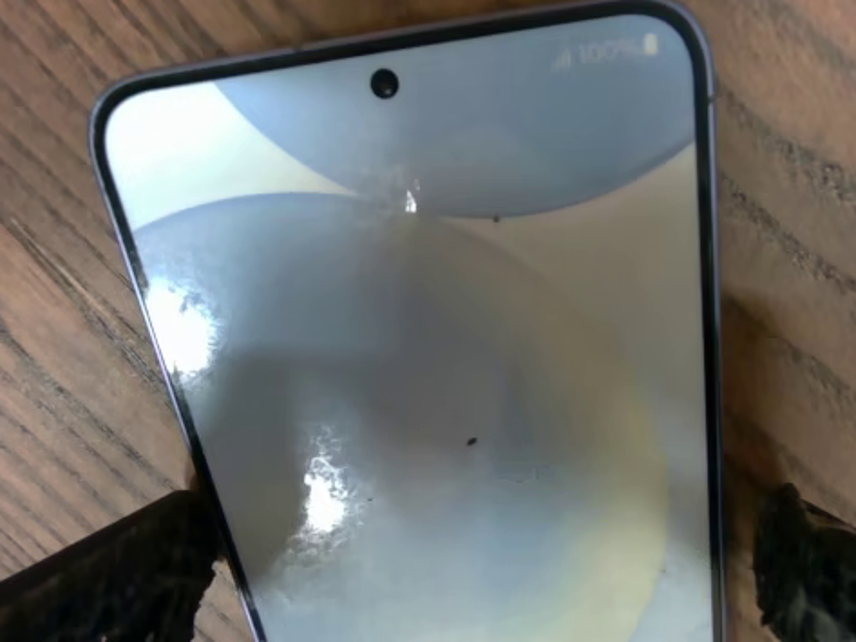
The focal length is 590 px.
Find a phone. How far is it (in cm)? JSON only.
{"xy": [409, 199], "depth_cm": 7.7}
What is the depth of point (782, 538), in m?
0.09
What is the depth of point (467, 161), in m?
0.08
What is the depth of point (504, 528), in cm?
8.9
